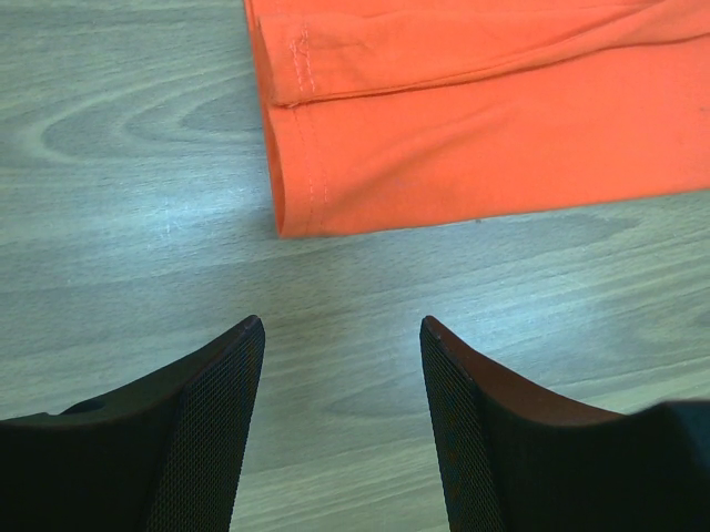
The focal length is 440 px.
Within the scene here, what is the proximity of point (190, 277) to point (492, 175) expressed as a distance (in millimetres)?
150

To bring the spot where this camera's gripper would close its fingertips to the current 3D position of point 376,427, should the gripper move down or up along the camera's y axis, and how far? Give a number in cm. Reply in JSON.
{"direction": "down", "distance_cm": 6.1}

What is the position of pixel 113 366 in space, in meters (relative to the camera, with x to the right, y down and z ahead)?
(-0.112, 0.043, 0.197)

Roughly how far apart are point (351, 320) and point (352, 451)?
68 millimetres

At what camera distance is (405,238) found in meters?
0.21

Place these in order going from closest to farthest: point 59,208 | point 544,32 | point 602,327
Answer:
point 59,208 → point 544,32 → point 602,327

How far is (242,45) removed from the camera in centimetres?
19.1

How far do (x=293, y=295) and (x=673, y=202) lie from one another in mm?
213

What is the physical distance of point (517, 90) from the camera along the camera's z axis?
20.8 cm

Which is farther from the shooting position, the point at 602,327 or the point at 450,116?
the point at 602,327

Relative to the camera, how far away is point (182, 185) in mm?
193

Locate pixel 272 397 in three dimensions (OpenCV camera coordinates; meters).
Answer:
(-0.042, 0.061, 0.211)

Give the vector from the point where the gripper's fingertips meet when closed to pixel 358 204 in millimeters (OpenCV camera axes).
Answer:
(7, -48, 44)

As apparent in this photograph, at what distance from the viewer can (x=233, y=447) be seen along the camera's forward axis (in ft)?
0.37

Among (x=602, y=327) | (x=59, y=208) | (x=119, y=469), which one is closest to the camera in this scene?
(x=119, y=469)

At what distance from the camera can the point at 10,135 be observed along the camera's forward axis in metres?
0.18

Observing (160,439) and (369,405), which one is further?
(369,405)

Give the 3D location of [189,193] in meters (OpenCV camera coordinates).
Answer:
(-0.076, -0.035, 0.194)

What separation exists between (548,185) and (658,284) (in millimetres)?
93

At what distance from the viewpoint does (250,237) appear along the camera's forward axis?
201 mm

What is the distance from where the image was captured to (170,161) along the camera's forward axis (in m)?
0.19

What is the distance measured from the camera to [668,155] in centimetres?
22.7

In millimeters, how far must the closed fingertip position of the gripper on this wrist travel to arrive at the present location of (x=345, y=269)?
64

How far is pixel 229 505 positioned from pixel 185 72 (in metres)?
0.17

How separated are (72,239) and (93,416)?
6.01 inches

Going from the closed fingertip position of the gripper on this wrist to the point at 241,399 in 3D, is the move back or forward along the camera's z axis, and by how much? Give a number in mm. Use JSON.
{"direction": "back", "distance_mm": 31}

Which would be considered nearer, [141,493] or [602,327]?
[141,493]
